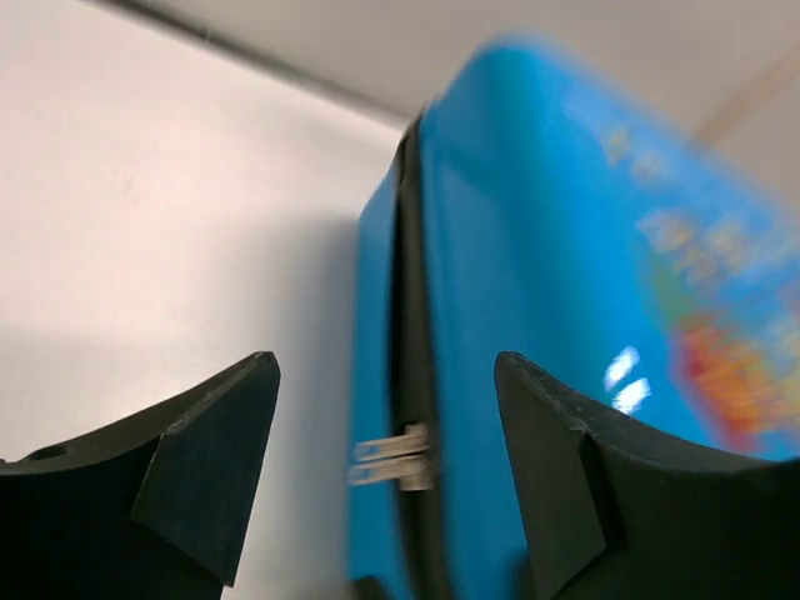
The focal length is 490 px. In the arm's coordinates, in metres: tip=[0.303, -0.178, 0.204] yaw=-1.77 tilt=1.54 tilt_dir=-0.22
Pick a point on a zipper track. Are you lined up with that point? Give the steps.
Zipper track: pixel (413, 293)
Going straight down, the gripper lands at: (223, 510)
Offset right in the image ≈ 0.067 m
Offset up in the image ≈ 0.116 m
Image right, in the arm's axes = (cos(yaw), sin(yaw)) = (cos(-1.77), sin(-1.77)) = (-0.198, -0.980)
Image up, in the arm's axes = (-sin(yaw), cos(yaw)) = (0.980, -0.198)
Move = offset right × image right + offset up × image up = 0.067 × (-0.198, -0.980) + 0.116 × (0.980, -0.198) = (0.100, -0.089) m
Goal = tip + move = (0.303, -0.178) + (0.100, -0.089) = (0.403, -0.267) m
Length of the move = √(0.100² + (-0.089)²) = 0.134 m
Lined up (within 0.02 m)? 0.134 ≥ 0.02, so no
